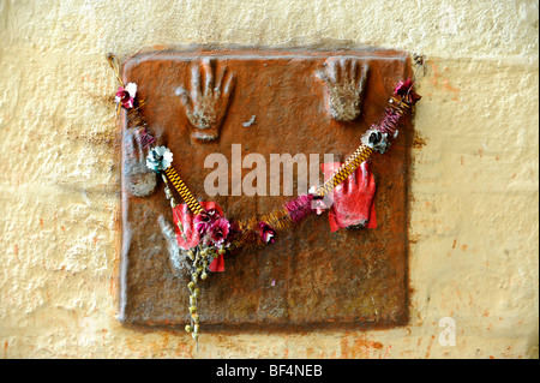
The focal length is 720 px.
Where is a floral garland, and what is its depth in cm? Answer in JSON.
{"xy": [251, 229], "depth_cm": 137.4}
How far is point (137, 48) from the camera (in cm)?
140.9
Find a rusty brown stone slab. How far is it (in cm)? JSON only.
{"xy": [298, 252], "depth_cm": 139.6}
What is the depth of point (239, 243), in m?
1.37
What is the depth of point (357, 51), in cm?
141.5
